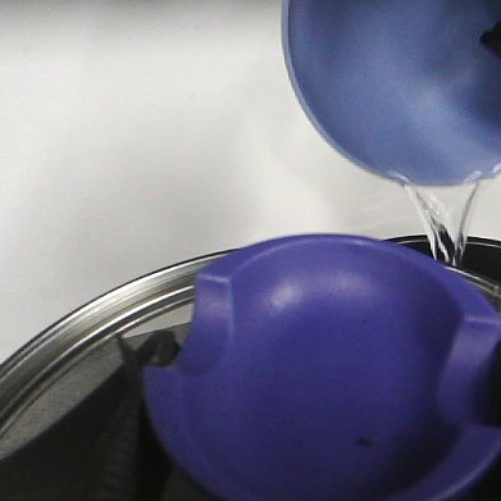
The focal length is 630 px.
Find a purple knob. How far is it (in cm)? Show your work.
Position in the image: (327, 382)
Opposite edges: (144, 383), (487, 383)
Size in the image = 487 - 144 = 343 px
Actual size ≈ 5.6 cm
Distance from the camera = focal length · actual size / size in the image = 630 · 5.6 / 343 = 10.3 cm
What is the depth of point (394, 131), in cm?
30.9
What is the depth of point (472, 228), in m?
0.626
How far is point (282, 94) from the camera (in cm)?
48.9
